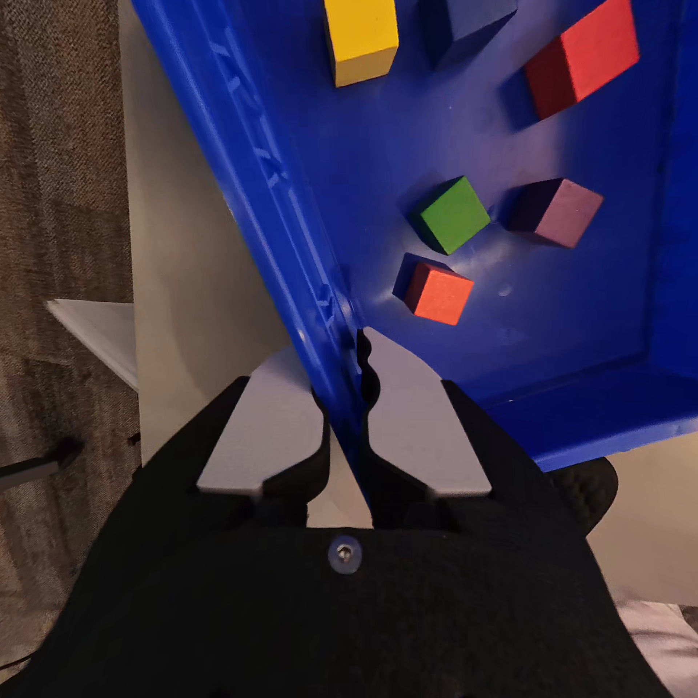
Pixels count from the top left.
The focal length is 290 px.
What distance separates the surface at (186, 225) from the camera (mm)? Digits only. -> 158
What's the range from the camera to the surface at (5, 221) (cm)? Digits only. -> 78.4
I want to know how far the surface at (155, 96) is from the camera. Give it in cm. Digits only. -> 13.5
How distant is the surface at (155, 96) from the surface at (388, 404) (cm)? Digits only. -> 17.4
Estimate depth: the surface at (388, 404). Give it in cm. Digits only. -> 8.6
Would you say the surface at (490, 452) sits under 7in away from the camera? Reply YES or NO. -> YES
